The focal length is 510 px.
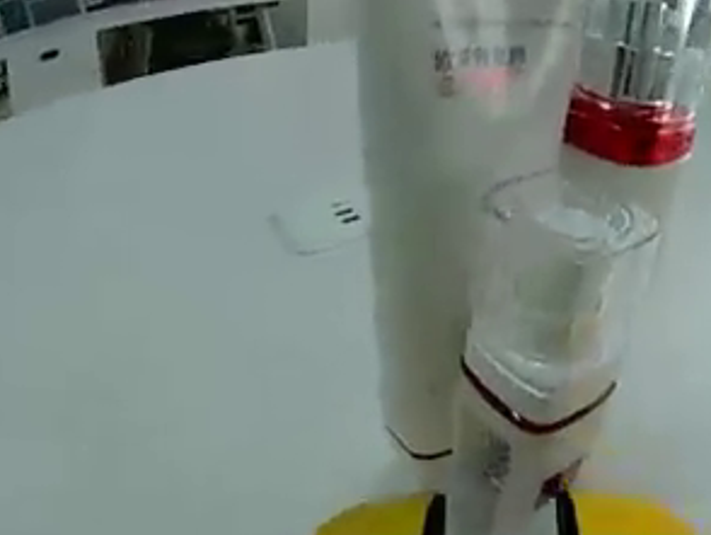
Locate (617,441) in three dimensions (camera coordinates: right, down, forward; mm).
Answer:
(101, 72, 176)

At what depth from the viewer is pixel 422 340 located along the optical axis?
0.382 feet

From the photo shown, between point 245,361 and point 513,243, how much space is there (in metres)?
0.17

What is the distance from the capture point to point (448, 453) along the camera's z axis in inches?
5.49

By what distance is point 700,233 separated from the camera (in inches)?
11.95

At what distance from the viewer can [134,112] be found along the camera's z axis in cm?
57.1

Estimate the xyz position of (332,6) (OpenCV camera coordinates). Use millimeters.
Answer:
(-178, -1270, 2300)

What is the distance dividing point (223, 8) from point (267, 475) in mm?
2134

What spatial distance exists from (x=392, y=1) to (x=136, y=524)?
0.607 ft

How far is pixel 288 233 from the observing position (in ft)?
1.05

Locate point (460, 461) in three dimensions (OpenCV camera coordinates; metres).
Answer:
(0.024, 0.047, 0.116)

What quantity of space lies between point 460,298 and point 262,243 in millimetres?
219

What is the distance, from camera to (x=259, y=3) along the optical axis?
1.95 meters

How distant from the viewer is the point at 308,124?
1.605ft

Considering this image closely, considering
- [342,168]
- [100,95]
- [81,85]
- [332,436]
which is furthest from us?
[81,85]

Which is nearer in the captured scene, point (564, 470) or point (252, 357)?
point (564, 470)

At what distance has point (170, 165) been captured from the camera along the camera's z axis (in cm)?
42.1

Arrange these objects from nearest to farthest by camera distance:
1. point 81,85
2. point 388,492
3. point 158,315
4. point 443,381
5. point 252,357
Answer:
point 443,381, point 388,492, point 252,357, point 158,315, point 81,85

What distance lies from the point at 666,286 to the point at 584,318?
22.1 centimetres

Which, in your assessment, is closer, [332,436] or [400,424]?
[400,424]

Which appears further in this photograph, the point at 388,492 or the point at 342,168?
the point at 342,168

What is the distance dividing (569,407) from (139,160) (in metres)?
0.44

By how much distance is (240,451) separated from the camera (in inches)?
7.47
